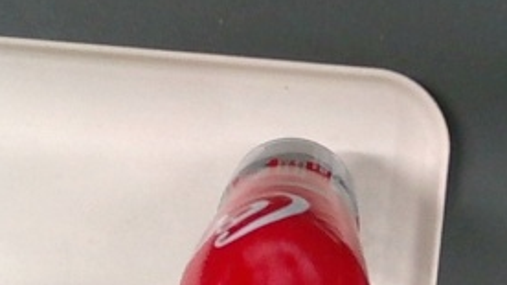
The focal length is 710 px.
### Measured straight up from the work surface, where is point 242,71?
It's 0.0 cm up.

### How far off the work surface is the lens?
The camera is at 33.1 cm.

